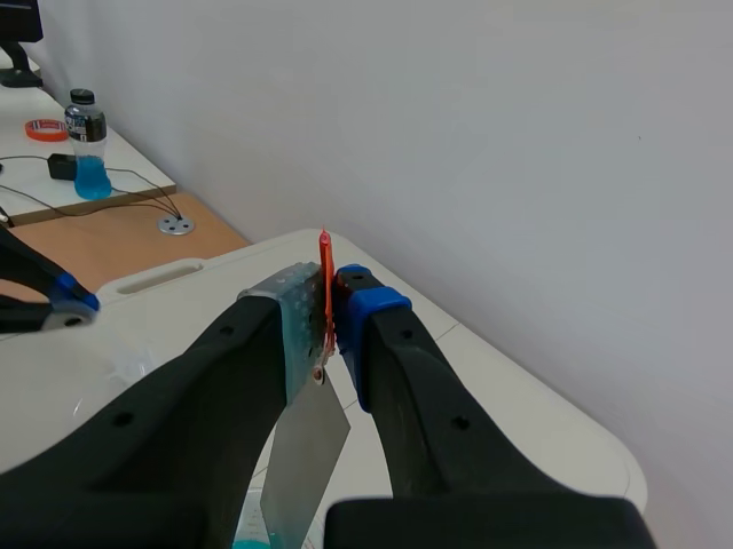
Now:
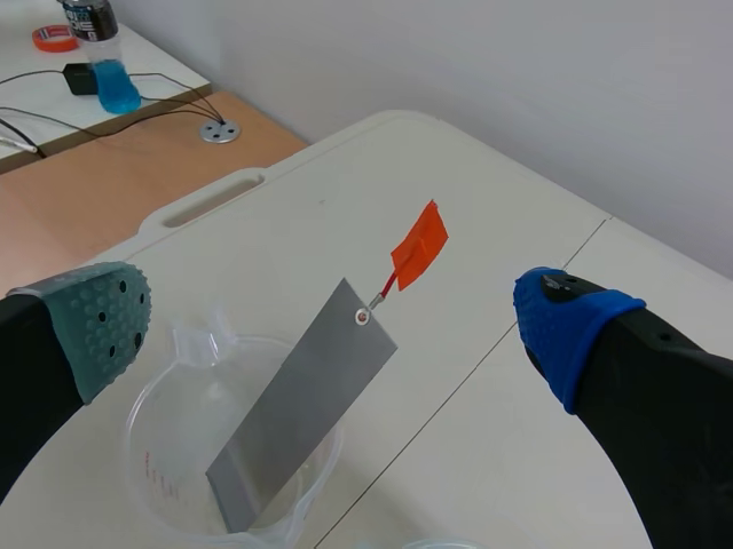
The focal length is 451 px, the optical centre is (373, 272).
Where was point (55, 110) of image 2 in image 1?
[33, 189]
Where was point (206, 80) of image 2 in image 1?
[172, 182]
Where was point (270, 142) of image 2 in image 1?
[218, 239]
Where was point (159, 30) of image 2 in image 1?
[140, 137]
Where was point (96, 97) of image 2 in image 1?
[72, 183]
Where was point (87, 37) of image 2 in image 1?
[79, 138]
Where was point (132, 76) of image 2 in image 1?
[108, 170]
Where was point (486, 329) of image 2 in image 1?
[348, 392]
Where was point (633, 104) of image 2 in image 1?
[480, 245]
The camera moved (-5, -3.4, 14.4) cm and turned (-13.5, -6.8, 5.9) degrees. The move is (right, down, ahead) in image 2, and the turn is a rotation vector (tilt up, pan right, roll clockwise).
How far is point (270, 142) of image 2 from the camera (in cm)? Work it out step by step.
Same point in image 1: (218, 239)
Lens distortion: small
Corrected for the turn = (218, 239) rotated by (13.5, 6.8, -5.9) degrees = (263, 145)
Shift in x = 263 - 270 = -7 px, too small to triangulate
Depth ~ 84.3 cm
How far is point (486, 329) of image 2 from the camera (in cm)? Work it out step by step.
Same point in image 1: (348, 392)
Lens distortion: small
Corrected for the turn = (348, 392) rotated by (13.5, 6.8, -5.9) degrees = (408, 282)
Shift in x = 408 - 486 = -78 px
Pixels from centre = 408 - 373 = 35 px
Depth = (focal length * move right - pixels from centre * move ahead) / shift = (451 * (-5) - 35 * 14.4) / (-78) = (-2255 - 504) / (-78) = -2759 / (-78) = 35.4 cm
